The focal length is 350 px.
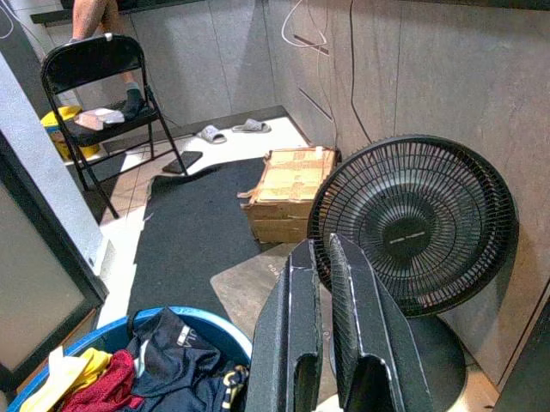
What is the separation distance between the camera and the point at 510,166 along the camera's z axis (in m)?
0.57

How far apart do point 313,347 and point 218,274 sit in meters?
1.20

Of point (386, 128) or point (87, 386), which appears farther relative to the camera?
point (386, 128)

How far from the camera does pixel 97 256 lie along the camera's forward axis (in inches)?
48.43

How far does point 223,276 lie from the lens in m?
1.22

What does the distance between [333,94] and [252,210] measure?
526 millimetres

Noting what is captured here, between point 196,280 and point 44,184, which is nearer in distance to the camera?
point 44,184

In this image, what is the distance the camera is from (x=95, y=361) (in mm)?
430

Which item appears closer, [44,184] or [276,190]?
[44,184]

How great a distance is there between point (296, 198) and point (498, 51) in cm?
74.7

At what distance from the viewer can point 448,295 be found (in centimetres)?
63.5

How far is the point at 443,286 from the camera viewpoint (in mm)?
632

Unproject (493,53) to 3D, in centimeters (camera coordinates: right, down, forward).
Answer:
(32.3, -23.1, 53.7)

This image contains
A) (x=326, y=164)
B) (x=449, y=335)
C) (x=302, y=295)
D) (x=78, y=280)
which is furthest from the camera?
(x=326, y=164)

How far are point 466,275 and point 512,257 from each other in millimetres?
84

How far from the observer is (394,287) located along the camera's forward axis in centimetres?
64.4

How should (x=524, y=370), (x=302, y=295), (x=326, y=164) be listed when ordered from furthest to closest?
(x=326, y=164)
(x=524, y=370)
(x=302, y=295)

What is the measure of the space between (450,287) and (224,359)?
0.41 meters

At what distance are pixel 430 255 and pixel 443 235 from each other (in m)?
0.04

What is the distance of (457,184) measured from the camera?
1.860 feet

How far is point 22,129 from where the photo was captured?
3.217 ft

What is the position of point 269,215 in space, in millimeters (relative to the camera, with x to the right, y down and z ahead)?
(-35, 33, 1229)

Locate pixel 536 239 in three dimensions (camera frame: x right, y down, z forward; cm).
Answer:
(40.1, 5.2, 55.5)
